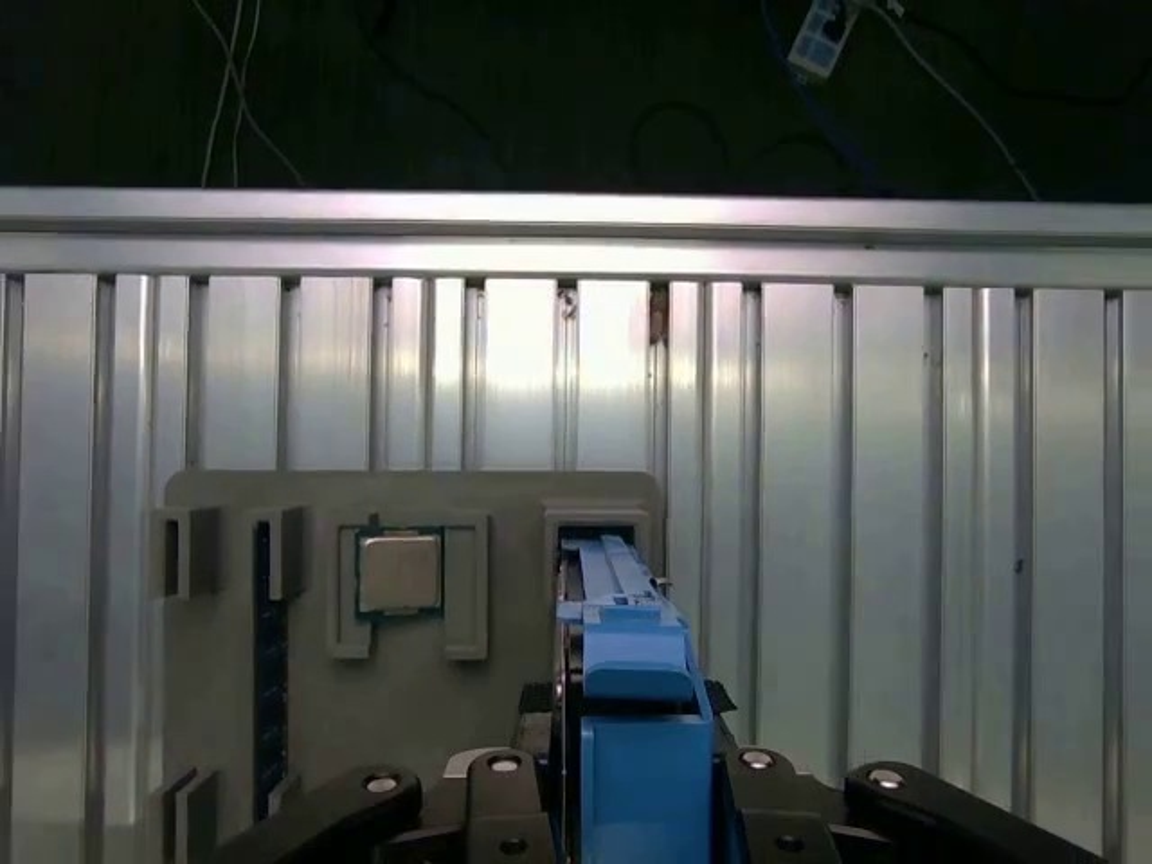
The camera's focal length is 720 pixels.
> Is the breadth of the small silver chip at 398,562 smaller than 5.9 centimeters? (yes/no)
yes
> What's the distance from my viewpoint to the small silver chip at 398,562? Round it.
29 centimeters
